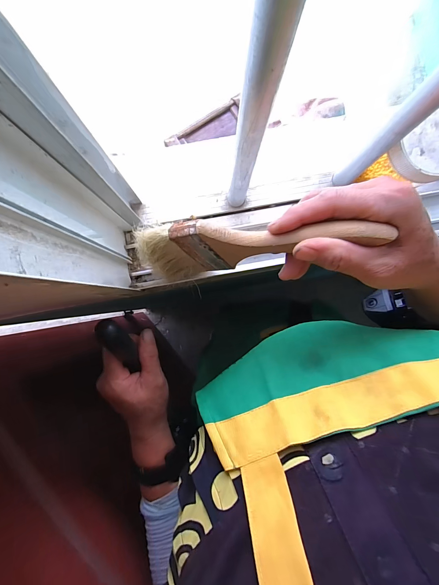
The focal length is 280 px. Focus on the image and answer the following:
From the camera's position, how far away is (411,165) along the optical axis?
0.23 m

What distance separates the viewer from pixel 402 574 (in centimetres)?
13.6

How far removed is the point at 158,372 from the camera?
315 mm

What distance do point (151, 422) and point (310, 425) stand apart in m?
0.19

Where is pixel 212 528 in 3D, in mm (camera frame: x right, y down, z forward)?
(-5, 166, 199)

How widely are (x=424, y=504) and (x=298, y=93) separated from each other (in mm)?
975

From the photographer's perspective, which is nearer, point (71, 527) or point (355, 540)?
point (355, 540)

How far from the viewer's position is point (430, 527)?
0.484ft

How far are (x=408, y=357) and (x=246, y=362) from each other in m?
0.13

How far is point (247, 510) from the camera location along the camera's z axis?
0.618ft

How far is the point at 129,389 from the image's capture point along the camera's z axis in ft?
0.99

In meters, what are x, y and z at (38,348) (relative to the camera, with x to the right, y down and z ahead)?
(-0.306, 0.094, 0.479)

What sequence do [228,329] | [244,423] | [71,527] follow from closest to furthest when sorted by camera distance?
[244,423], [71,527], [228,329]

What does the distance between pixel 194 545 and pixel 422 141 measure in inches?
13.89

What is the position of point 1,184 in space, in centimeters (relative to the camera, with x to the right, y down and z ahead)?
(-9.7, -4.8, 12.5)

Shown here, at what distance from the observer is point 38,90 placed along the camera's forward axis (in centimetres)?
14.0

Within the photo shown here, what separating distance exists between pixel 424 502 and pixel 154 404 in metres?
0.24

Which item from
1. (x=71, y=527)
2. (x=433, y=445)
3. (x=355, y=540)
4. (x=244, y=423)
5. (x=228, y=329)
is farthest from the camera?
(x=228, y=329)

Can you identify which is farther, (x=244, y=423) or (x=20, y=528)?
(x=20, y=528)

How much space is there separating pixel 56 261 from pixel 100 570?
1.286 feet

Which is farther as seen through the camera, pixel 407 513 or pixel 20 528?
pixel 20 528

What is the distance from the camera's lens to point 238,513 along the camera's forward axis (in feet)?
0.63

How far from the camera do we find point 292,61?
0.79 metres
